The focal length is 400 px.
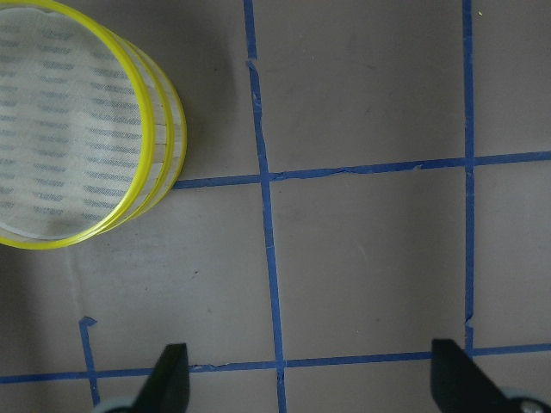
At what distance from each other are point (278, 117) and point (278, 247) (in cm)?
15.3

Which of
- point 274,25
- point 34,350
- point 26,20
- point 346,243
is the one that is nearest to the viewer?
point 26,20

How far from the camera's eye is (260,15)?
439mm

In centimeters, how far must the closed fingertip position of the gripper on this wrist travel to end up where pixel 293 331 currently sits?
35.5

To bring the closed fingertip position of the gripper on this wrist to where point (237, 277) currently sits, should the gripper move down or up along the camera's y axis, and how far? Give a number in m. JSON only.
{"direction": "down", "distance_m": 0.029}

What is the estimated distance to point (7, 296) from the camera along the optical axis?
1.655ft

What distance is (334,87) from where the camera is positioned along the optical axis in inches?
17.69

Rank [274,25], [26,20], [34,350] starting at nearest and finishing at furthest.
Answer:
[26,20]
[274,25]
[34,350]

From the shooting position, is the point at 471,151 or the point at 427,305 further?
the point at 427,305

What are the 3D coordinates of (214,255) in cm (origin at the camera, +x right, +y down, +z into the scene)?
(-7.6, 5.9, 48.7)

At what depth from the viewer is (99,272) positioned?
19.49 inches

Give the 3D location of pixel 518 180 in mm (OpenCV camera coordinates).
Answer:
(278, -30, 461)

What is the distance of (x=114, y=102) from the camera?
14.77 inches

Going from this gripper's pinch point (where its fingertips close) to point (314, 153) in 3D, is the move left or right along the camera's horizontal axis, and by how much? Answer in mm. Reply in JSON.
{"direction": "right", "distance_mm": 31}

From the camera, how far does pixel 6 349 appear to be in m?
0.517

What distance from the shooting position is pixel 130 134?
37.9 centimetres

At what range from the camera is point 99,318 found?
0.506 metres

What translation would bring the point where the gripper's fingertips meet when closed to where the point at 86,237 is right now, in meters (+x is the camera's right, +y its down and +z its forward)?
(-0.184, -0.030, 0.201)

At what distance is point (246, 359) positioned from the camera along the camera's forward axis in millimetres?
509

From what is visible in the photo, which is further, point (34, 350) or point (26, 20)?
point (34, 350)

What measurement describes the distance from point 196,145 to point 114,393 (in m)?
0.343

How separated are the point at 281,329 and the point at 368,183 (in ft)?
0.687

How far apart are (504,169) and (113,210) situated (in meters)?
0.430

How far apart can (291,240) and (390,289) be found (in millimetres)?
135

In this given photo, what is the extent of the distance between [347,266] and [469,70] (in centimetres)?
26.1

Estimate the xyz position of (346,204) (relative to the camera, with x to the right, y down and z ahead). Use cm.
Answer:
(8.1, -0.3, 47.1)

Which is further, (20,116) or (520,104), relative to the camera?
(520,104)
